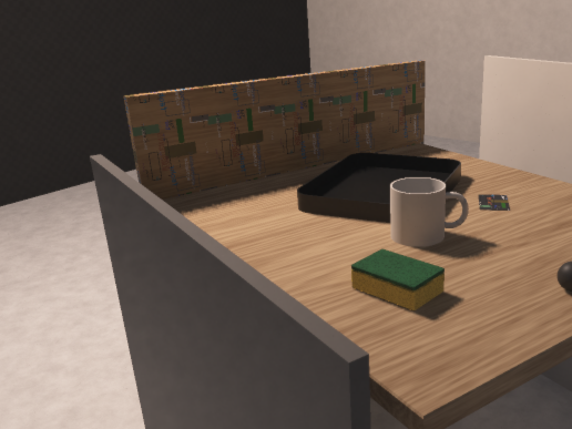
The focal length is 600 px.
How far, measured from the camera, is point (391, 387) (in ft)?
1.954

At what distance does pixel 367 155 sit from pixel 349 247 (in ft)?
1.477

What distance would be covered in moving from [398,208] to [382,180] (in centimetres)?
33.5

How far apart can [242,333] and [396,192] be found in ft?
1.206

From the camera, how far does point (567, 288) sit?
736 mm

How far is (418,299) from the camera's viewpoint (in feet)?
2.399

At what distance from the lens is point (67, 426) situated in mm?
1647

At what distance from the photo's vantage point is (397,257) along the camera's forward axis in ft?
2.635

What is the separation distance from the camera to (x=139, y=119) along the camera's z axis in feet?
3.809

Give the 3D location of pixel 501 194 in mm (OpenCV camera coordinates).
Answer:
(416, -39, 1116)

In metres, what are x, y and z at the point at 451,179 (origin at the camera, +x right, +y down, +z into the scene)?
(0.324, -0.070, 1.143)

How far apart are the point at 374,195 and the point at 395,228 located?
0.227 meters

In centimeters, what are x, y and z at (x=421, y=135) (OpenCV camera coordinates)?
(35.1, -20.4, 152.1)

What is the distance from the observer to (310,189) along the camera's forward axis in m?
1.166

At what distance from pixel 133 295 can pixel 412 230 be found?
0.532 m

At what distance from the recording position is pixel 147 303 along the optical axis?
1034 millimetres

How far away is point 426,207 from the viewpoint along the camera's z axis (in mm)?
894

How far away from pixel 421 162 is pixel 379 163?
0.098 m
